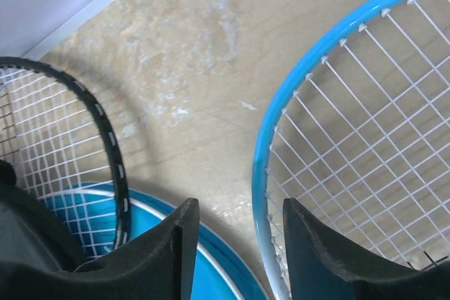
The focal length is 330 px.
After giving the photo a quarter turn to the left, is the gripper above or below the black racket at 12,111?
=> Above.
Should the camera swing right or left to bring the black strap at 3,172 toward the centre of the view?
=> Left.
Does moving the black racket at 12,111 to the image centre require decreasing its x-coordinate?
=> No.
